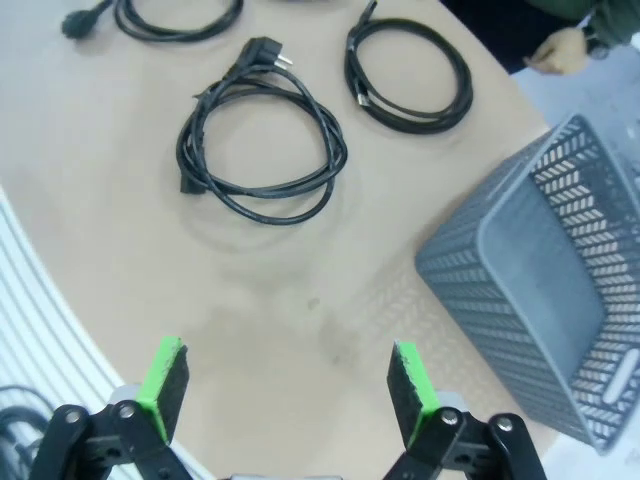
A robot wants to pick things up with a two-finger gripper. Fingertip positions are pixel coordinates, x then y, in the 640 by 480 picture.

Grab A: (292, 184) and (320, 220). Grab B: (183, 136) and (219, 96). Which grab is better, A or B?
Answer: A

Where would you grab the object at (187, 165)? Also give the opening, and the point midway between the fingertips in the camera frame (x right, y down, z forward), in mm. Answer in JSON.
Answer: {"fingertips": [[308, 138], [353, 145]], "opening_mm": 46, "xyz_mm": [11, -105, 349]}

